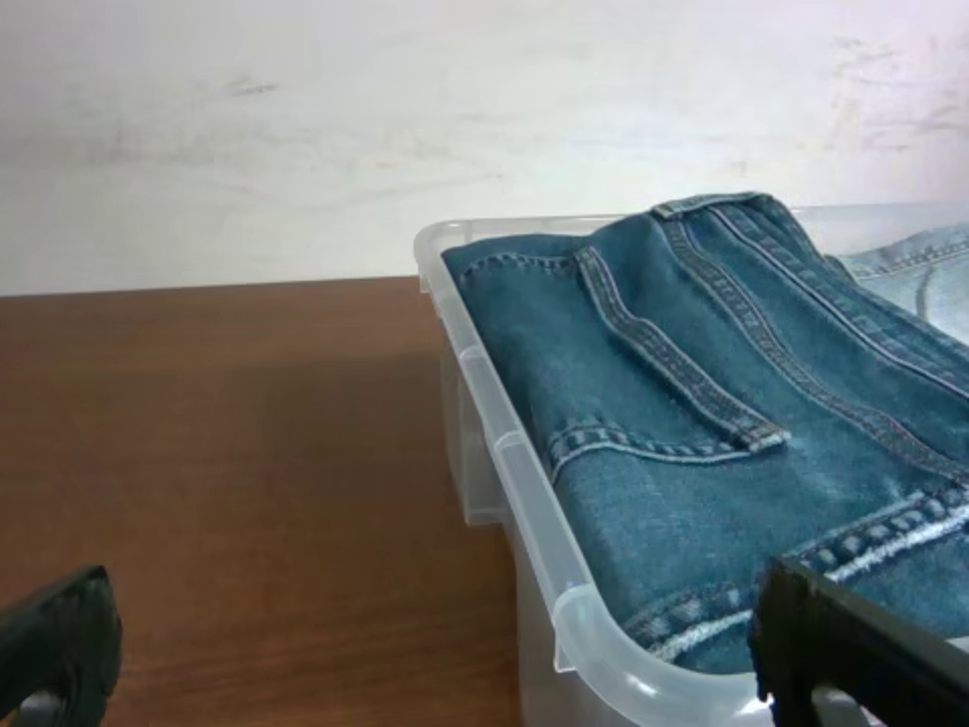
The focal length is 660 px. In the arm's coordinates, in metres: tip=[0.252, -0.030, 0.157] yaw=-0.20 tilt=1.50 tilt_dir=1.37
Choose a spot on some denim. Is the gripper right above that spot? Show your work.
Denim: at (766, 423)
Going straight down, the gripper lands: below the image
Gap right in the image: about 0.107 m
Gap up in the image: about 0.110 m
Image right, in the arm's axes = (cos(yaw), sin(yaw)) = (cos(-0.20), sin(-0.20)) = (0.980, -0.199)
Image up, in the arm's axes = (-sin(yaw), cos(yaw)) = (0.199, 0.980)
Move = gap right * image right + gap up * image up = 0.107 * (0.980, -0.199) + 0.110 * (0.199, 0.980) = (0.127, 0.087) m
Goal = tip + move = (0.252, -0.030) + (0.127, 0.087) = (0.379, 0.057) m
Distance to move = sqrt(0.127^2 + 0.087^2) = 0.154 m
Lined up (within 0.02 m)? 0.154 >= 0.02, so no
